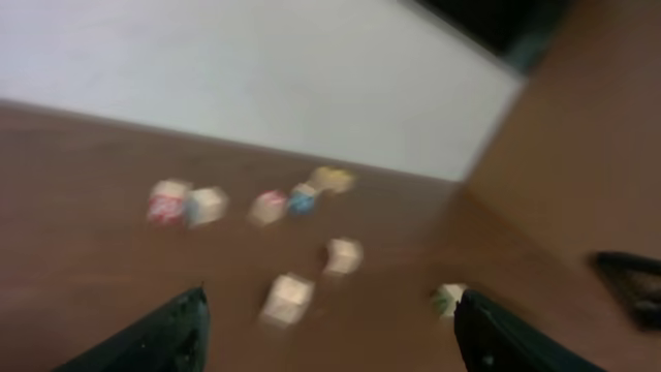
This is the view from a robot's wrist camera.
Prompt: The spot at 492,357 vs the spot at 117,76: is the first one farther from the camera? (Y/N)
Response: N

Prompt: If you measured straight from the spot at 492,357 to the spot at 94,168 with a ruler, what would you get?
Response: 50.0cm

Prompt: How far away does the spot at 67,126 sit from the point where this was shot?
Response: 49.0cm

